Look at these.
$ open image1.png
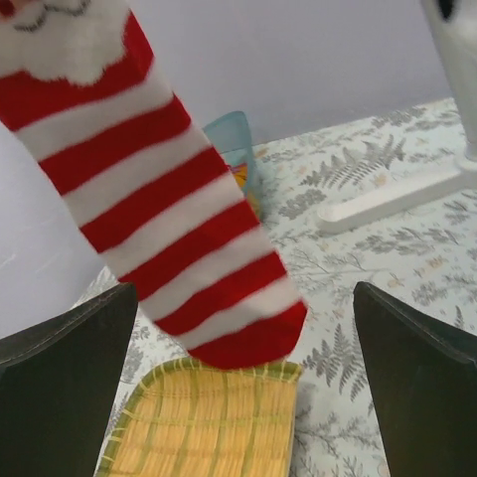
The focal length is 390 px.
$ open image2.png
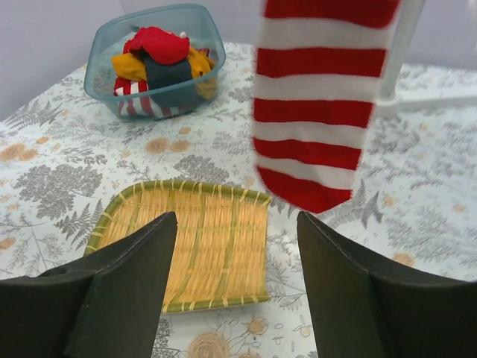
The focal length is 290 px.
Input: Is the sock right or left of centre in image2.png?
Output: Right.
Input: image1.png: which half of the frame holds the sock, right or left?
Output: Left.
